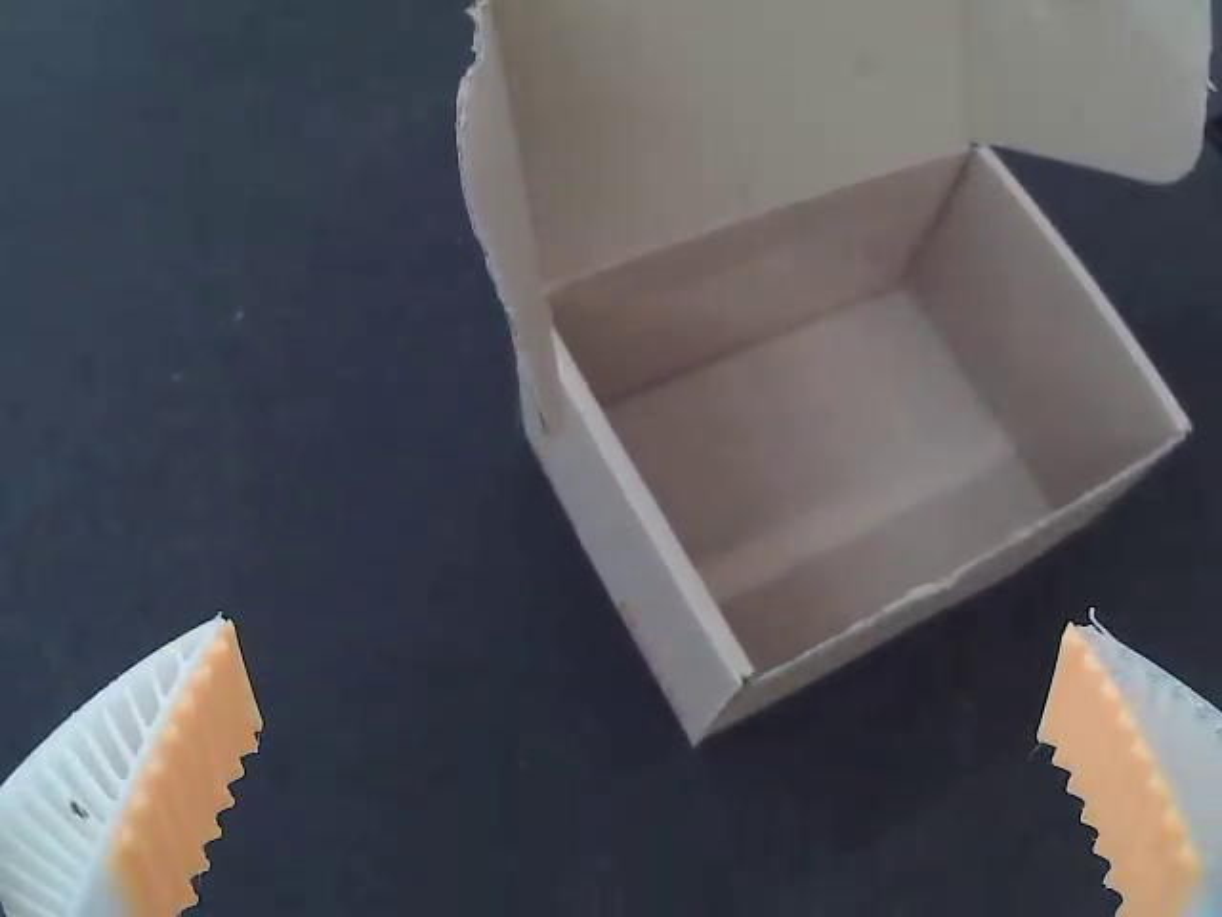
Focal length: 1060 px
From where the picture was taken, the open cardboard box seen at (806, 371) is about 16 in away.
